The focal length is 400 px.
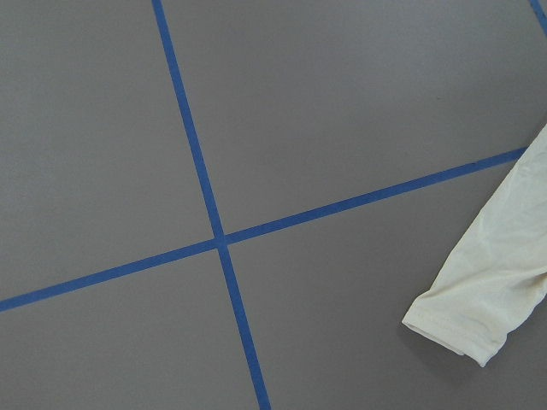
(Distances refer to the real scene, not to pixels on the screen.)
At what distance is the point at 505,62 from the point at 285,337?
0.368 m

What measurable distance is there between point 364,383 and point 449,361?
81 mm

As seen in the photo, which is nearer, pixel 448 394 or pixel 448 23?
pixel 448 394

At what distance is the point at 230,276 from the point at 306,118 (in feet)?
0.587

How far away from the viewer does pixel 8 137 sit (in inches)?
16.30

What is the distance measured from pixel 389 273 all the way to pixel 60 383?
0.324 m

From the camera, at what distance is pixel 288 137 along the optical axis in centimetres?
41.0

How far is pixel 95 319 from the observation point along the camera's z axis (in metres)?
0.377

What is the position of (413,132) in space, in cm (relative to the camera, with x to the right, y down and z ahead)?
(14.3, -7.7, 40.9)

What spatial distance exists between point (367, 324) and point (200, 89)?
0.956ft

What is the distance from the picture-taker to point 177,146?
41.0 cm

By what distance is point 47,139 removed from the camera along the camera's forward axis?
41.3 centimetres

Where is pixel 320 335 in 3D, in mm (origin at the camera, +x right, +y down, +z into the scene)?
(43, 120, 372)

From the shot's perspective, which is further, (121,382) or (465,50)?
(465,50)

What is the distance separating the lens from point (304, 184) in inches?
15.75

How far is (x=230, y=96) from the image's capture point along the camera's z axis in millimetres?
420

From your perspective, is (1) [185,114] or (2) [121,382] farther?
(1) [185,114]

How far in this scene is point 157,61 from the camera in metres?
0.429

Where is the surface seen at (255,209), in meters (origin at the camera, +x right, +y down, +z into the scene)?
(-0.019, 0.002, 0.396)

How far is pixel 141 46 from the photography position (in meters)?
0.432

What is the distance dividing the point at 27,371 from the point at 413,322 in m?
0.359
